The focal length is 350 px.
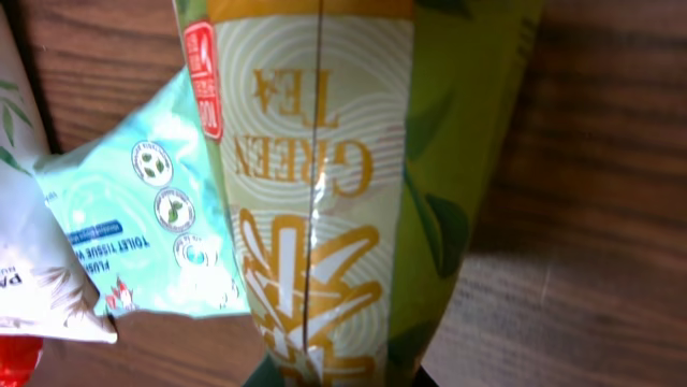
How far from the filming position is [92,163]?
114 millimetres

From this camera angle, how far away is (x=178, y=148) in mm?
101

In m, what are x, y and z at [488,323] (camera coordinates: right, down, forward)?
(0.045, 0.040, 0.105)

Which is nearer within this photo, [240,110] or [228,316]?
[240,110]

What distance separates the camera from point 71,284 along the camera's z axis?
175mm

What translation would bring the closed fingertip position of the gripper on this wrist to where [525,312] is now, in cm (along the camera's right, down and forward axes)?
(5.3, 0.0, 0.4)

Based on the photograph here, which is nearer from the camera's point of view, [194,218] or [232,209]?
[232,209]

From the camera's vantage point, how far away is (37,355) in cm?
23.6

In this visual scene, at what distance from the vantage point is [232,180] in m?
0.060

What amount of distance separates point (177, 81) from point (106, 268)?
80 millimetres

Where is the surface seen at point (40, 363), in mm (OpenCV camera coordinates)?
(-248, 142, 286)

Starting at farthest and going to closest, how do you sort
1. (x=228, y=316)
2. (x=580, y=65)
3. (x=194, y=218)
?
(x=228, y=316), (x=194, y=218), (x=580, y=65)

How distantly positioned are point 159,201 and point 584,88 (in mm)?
117

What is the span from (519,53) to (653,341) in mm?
83

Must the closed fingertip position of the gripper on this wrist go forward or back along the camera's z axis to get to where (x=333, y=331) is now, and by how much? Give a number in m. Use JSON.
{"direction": "back", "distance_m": 0.038}

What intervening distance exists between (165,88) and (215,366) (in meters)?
0.142

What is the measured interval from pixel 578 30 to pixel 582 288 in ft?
0.207

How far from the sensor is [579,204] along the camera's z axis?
0.083 m

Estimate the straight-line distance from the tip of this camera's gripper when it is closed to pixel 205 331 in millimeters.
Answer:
104

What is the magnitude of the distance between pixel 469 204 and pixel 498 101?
19mm

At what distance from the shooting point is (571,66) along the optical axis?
74 millimetres

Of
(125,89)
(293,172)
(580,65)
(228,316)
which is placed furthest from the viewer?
(228,316)

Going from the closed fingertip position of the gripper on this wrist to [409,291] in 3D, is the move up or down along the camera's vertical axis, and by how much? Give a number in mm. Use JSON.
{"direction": "up", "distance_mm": 18}

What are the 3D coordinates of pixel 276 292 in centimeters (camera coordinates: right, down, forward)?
(-1.1, 1.7, 5.9)

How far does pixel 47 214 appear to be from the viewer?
157 millimetres

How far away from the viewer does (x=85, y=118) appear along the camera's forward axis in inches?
5.75

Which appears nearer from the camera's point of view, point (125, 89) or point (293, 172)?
point (293, 172)
